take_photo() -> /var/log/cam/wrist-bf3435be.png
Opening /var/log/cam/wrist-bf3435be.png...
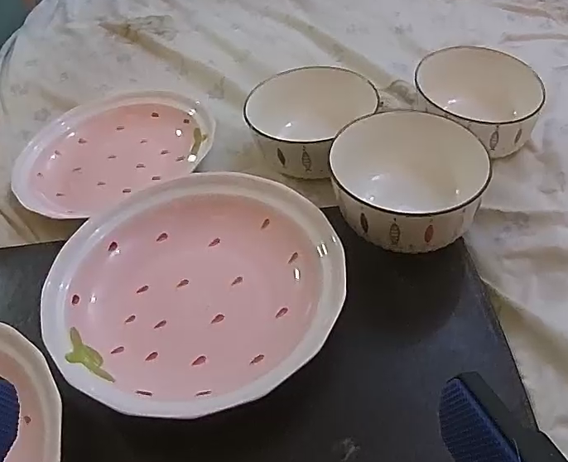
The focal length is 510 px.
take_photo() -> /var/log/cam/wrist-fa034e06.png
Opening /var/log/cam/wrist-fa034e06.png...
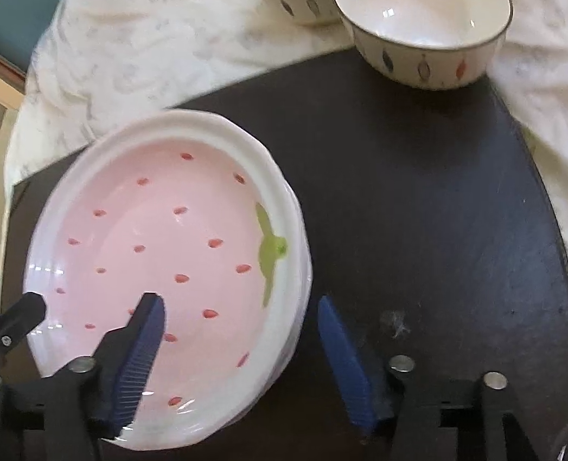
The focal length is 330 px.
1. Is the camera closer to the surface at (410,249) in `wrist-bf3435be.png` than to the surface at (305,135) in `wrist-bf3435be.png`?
Yes
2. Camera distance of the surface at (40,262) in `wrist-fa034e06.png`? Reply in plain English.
As far as I can tell, the surface at (40,262) in `wrist-fa034e06.png` is 0.193m from the camera.
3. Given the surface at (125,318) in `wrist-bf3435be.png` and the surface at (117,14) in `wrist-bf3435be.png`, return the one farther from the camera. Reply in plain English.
Out of the surface at (125,318) in `wrist-bf3435be.png` and the surface at (117,14) in `wrist-bf3435be.png`, the one further from the camera is the surface at (117,14) in `wrist-bf3435be.png`.
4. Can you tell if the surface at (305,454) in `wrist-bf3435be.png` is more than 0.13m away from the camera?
Yes
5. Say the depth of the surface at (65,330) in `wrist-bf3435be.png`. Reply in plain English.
Relative to the camera, the surface at (65,330) in `wrist-bf3435be.png` sits at a depth of 0.297m.
